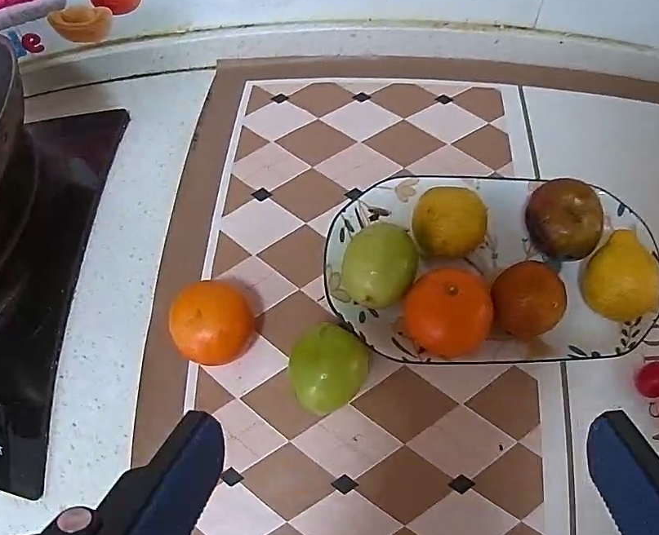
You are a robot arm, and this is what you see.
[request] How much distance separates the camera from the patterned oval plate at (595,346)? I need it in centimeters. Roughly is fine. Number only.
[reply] 34
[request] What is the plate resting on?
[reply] The plate is on a brown and pale diamond-patterned mat and the white surface beside it.
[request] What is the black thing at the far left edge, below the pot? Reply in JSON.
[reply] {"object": "black stovetop"}
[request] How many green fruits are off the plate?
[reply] Just one
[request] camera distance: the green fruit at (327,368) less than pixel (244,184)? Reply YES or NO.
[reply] YES
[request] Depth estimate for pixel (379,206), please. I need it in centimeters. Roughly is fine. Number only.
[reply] 41
